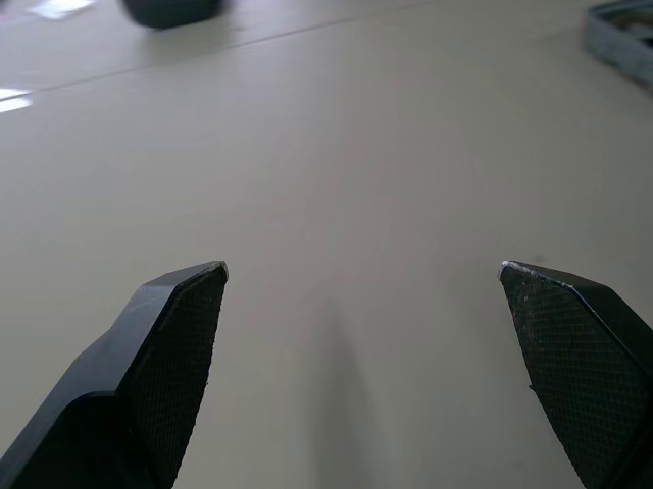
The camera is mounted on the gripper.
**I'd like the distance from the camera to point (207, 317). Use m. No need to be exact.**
0.09 m

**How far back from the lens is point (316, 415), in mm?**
135 mm

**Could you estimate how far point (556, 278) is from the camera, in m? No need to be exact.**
0.08 m

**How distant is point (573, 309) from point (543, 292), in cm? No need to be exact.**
1 cm

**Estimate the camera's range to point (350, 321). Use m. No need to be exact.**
0.16 m

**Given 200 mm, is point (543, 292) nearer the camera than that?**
Yes

